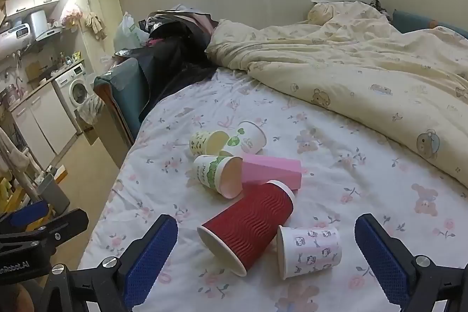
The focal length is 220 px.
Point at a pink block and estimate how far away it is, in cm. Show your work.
Pixel: (257, 169)
Edge pixels: (241, 172), (301, 172)
Size in pixels = 301 − 241 = 60 px
True size ≈ 9.4 cm
Depth = focal length × true size ÷ size in pixels = 220 × 9.4 ÷ 60 = 34.5 cm
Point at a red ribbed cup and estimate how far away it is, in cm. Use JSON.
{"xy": [246, 227], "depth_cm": 24.7}
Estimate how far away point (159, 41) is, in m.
0.930
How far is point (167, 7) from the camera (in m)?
1.241
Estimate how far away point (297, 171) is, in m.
0.344
